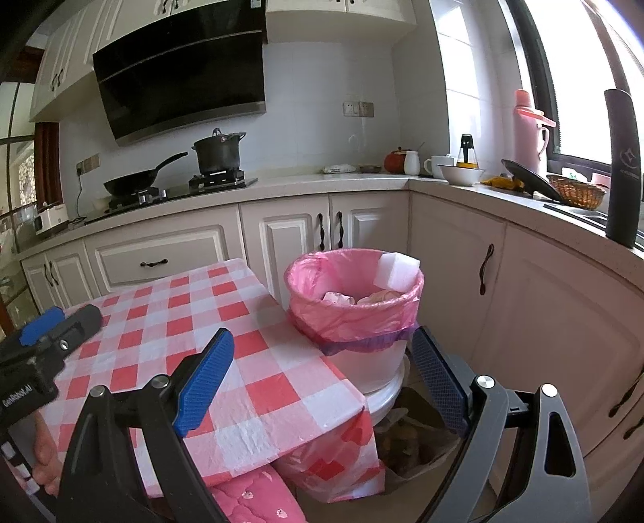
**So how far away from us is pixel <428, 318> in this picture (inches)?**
31.5 in, roughly.

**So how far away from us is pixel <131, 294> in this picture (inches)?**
20.6 in, roughly.

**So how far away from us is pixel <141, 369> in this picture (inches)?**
11.5 in, roughly.

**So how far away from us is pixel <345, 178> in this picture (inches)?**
31.8 in, roughly.

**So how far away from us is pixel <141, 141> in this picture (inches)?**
39.6 in, roughly.

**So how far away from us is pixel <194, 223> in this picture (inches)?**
29.1 in, roughly.

